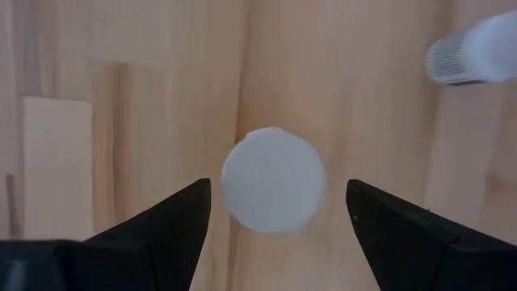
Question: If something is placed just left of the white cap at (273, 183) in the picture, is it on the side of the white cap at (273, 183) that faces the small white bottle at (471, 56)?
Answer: no

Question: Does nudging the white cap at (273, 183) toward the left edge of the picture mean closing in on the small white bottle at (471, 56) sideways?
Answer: no

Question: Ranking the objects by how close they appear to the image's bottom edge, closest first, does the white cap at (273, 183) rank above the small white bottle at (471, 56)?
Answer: yes

